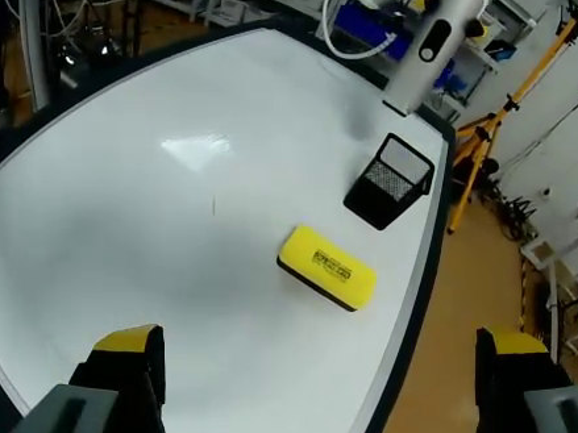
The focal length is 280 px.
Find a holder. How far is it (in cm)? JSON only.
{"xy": [391, 180], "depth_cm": 32.6}
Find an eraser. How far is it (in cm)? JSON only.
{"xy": [327, 266], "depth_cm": 29.3}
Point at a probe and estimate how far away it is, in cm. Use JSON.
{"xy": [425, 54], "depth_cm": 26.2}
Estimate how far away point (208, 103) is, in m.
0.400
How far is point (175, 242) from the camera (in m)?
0.266
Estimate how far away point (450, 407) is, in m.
1.032
